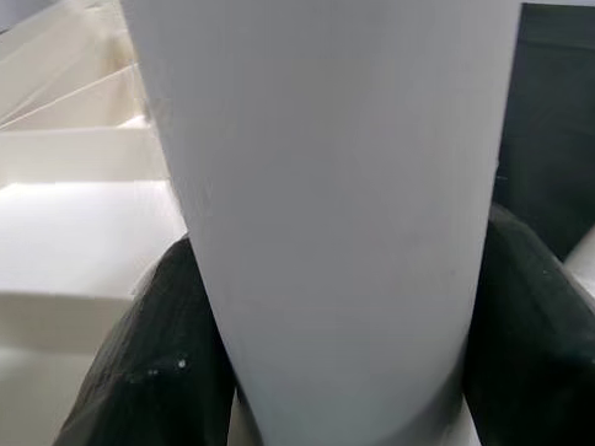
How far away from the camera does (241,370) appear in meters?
0.066

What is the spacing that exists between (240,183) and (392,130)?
0.056ft

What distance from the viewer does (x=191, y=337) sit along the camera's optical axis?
60 millimetres

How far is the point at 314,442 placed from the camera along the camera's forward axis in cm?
6.9

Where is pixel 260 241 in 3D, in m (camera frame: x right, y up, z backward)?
(-0.004, -0.002, -0.055)

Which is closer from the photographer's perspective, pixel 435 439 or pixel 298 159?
pixel 298 159

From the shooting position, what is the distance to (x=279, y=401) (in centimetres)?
6.6

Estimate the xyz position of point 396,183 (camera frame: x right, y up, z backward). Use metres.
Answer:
(0.010, 0.004, -0.052)

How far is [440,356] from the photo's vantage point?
6.3 cm

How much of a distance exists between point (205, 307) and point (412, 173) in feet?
0.102

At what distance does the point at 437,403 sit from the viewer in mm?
68

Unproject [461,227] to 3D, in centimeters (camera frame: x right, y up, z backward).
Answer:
(1.8, 0.0, -5.6)

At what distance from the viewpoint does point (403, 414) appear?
66 mm

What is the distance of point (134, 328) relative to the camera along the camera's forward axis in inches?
2.44

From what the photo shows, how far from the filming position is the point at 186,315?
0.062 meters

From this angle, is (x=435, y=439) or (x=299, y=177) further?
(x=435, y=439)

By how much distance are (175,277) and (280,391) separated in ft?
0.067

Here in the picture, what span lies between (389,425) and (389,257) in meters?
0.026
